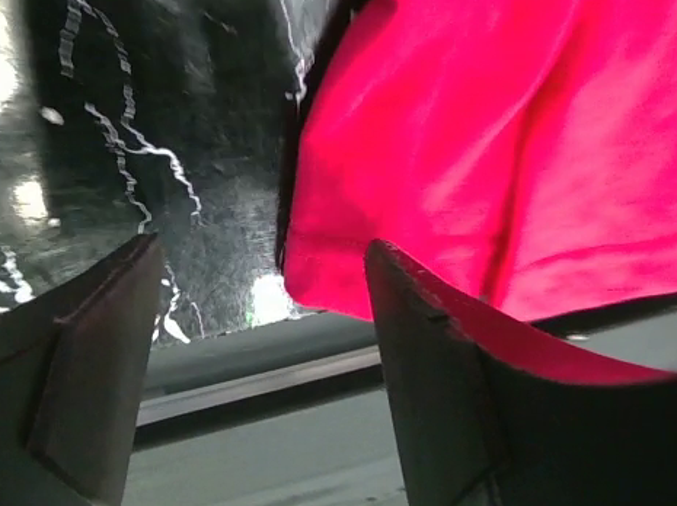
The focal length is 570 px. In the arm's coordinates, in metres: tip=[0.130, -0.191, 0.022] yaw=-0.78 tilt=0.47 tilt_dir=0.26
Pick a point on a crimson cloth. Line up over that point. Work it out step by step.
Crimson cloth: at (523, 124)
Where the gripper would land: (249, 220)
Offset right in the image: about 0.079 m
Offset up in the image: about 0.026 m
Image right, in the arm's axes = (cos(yaw), sin(yaw)) = (cos(-0.78), sin(-0.78)) = (0.711, -0.703)
Image up, in the arm's axes = (-sin(yaw), cos(yaw)) = (0.703, 0.711)
Move = offset right * image right + offset up * image up = 0.079 * (0.711, -0.703) + 0.026 * (0.703, 0.711) = (0.074, -0.037) m
Goal = tip + move = (0.130, -0.191) + (0.074, -0.037) = (0.204, -0.228) m
Distance to move = sqrt(0.074^2 + (-0.037)^2) = 0.083 m
Already lined up (within 0.02 m)? 0.083 >= 0.02, so no
